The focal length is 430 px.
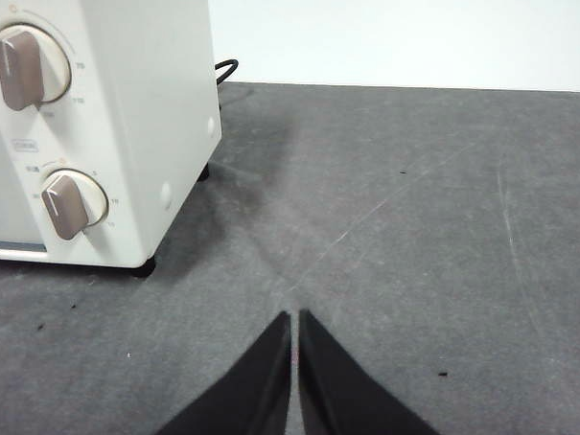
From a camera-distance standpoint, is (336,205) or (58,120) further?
(336,205)

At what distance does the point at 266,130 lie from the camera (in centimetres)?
52.4

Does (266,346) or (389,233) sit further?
(389,233)

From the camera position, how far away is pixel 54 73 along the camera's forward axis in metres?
0.206

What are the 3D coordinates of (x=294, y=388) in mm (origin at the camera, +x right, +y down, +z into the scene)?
(3, 92, 231)

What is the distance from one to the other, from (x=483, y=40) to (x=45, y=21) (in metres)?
0.582

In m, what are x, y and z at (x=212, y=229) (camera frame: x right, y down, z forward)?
(-0.064, 0.010, 0.354)

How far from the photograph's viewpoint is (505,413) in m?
0.219

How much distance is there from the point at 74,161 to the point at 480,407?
0.817 feet

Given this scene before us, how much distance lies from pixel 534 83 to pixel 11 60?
0.663 meters

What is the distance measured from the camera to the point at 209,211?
376mm

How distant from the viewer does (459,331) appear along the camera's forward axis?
26.4 cm

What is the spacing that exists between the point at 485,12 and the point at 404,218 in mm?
392

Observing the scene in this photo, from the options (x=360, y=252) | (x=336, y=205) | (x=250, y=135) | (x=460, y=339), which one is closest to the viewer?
(x=460, y=339)

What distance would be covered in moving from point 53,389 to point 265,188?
23.8 cm

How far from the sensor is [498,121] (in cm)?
54.7

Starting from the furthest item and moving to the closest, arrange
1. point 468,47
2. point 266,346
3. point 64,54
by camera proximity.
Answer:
point 468,47 > point 64,54 > point 266,346

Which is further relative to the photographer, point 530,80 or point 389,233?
point 530,80

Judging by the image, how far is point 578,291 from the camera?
292 millimetres

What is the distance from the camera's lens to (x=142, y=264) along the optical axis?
278mm

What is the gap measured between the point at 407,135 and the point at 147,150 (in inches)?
13.48

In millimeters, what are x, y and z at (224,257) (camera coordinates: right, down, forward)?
(-49, 30, 324)

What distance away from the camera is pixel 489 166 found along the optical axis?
0.445 metres
